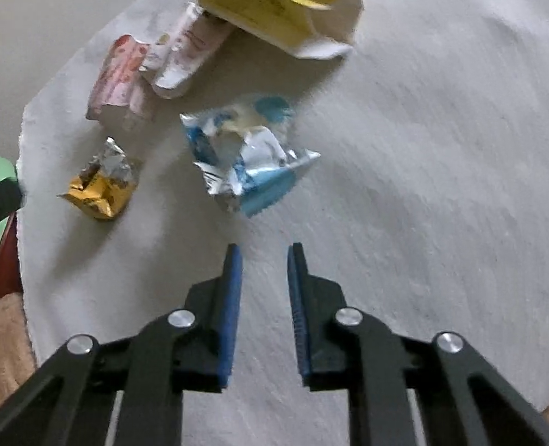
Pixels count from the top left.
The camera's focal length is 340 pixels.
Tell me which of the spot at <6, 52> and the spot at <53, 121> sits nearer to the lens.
spot at <53, 121>
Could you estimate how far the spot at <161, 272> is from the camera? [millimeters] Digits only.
200
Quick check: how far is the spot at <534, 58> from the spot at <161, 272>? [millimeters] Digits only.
278
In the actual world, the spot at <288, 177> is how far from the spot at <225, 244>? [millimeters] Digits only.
58
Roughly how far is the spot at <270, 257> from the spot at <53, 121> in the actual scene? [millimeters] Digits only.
313
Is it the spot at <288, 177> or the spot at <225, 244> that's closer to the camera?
spot at <288, 177>
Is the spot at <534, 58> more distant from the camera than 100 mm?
Yes
